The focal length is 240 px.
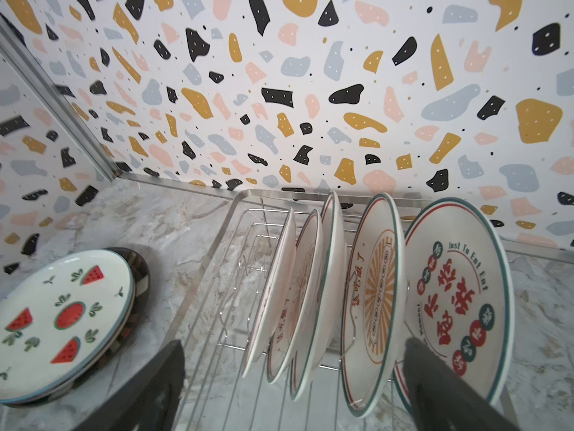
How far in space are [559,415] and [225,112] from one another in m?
0.585

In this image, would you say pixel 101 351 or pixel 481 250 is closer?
pixel 481 250

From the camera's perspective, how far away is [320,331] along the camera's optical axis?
0.167 m

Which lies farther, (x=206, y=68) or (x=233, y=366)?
(x=206, y=68)

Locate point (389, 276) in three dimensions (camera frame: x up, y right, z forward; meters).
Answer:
(-0.054, 0.099, 0.229)

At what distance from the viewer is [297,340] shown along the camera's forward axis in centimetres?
19.4

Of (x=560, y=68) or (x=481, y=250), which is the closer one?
(x=481, y=250)

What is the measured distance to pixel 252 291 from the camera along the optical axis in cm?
39.5

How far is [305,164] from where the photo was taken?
0.459 meters

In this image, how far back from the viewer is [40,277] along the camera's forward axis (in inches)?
16.53

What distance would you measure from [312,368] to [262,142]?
372mm

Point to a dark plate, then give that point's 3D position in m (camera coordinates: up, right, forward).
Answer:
(140, 276), at (-0.096, -0.248, 0.418)

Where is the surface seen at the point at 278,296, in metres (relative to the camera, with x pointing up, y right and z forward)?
(-0.067, -0.007, 0.216)

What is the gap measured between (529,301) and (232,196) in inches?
21.34

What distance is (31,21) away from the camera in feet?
1.438

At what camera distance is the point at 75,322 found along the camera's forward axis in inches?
14.67

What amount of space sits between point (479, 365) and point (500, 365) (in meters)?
0.034

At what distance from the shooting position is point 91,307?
1.263ft
